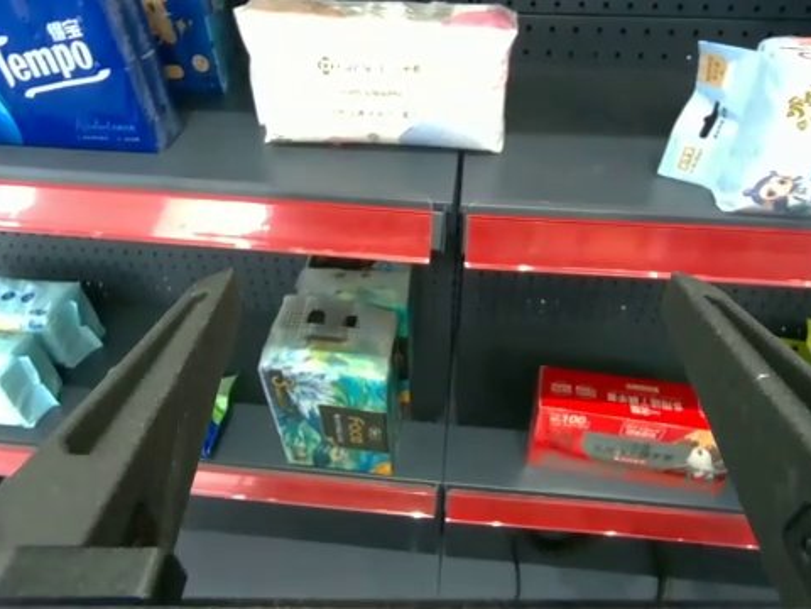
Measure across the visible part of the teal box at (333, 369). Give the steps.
True span ≈ 20.2 cm
Edge pixels: (321, 465), (342, 299)
Apparent span = √((342 - 321)² + (465 - 299)²) = 167 px
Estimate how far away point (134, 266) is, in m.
0.811
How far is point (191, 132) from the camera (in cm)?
48.1
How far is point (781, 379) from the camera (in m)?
0.090
